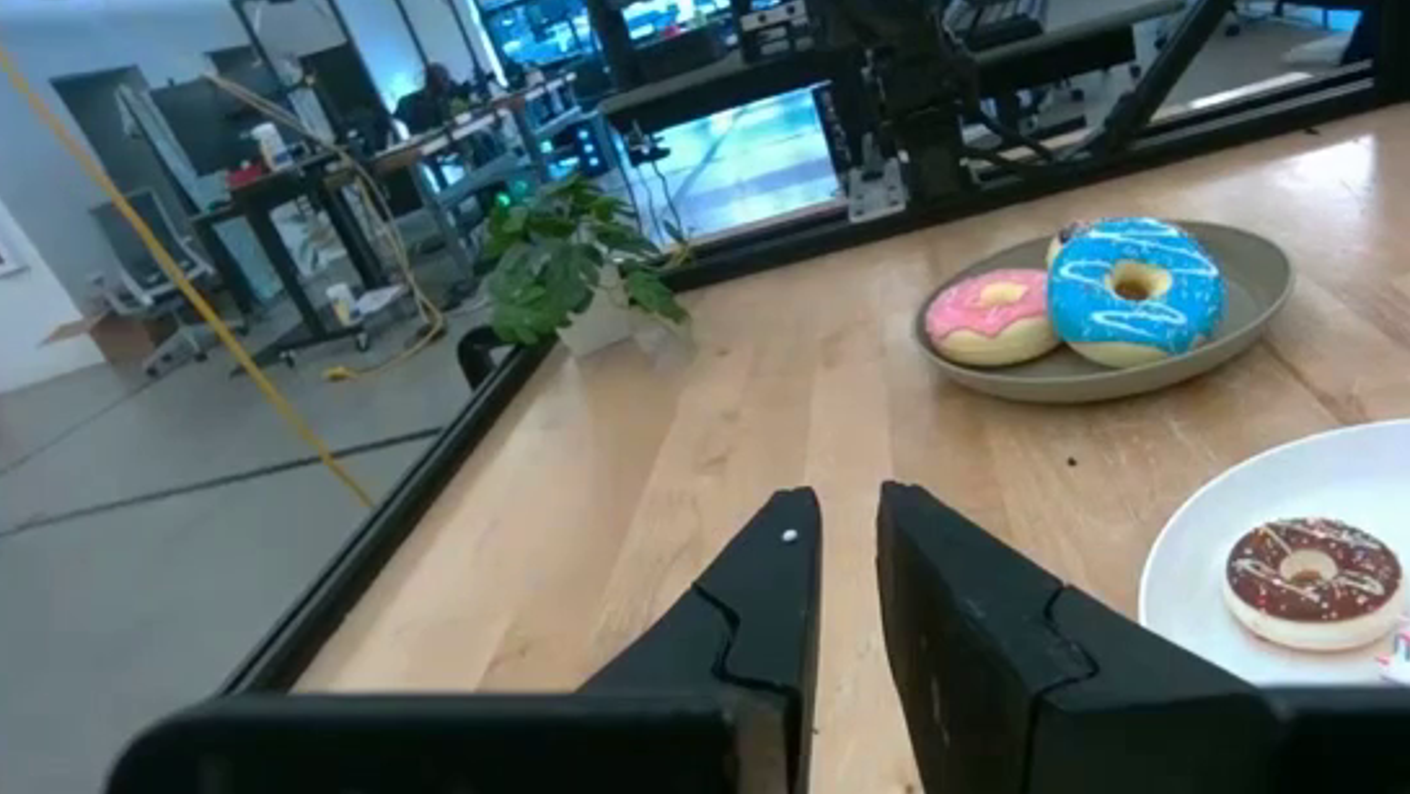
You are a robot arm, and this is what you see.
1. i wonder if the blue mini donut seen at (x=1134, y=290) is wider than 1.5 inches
Yes
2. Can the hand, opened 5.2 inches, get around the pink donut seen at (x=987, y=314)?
Yes
